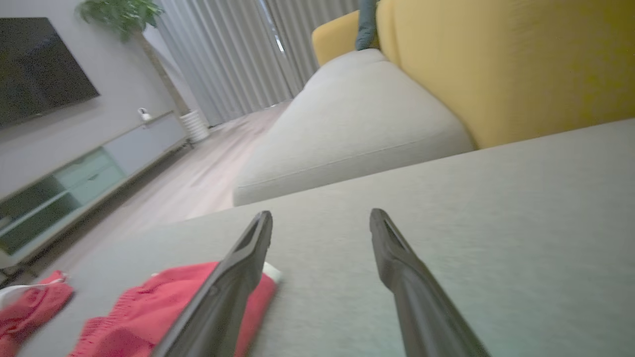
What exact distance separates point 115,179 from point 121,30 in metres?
1.803

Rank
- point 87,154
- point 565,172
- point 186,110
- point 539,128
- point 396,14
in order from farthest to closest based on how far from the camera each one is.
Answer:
point 186,110, point 87,154, point 396,14, point 539,128, point 565,172

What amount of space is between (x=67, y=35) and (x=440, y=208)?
11.354 ft

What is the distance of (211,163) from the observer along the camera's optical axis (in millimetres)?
2143

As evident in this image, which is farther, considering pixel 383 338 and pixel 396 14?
pixel 396 14

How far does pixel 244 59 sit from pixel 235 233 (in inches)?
147.43

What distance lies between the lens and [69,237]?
6.105 ft

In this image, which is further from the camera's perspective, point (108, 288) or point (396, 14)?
point (396, 14)

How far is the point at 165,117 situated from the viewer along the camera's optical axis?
267.7 cm

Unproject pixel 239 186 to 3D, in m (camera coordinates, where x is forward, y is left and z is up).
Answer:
(0.590, 0.188, 0.030)

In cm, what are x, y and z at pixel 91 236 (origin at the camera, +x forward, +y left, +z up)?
(171.4, 164.2, -27.4)

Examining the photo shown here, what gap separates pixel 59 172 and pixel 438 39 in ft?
7.953

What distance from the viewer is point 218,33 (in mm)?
3216

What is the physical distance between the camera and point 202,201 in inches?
59.40

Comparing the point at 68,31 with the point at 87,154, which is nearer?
the point at 87,154

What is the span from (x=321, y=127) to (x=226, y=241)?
40.6 centimetres

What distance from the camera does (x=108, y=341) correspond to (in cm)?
14.8

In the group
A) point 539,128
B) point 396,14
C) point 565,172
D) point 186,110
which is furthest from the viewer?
point 186,110

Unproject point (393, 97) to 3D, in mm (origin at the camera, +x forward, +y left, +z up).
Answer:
(648, -201, 269)

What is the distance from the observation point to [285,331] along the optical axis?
0.177 metres

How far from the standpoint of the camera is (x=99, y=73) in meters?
2.366

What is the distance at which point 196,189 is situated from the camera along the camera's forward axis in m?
1.723

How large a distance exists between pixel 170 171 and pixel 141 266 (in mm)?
2435
